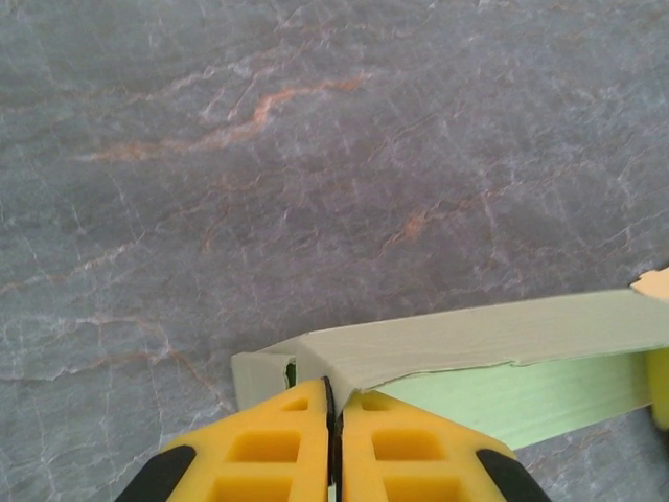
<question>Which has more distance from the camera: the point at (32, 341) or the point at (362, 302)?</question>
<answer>The point at (362, 302).</answer>
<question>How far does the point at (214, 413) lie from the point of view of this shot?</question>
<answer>7.6 inches.</answer>
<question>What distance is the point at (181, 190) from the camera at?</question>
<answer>8.4 inches.</answer>
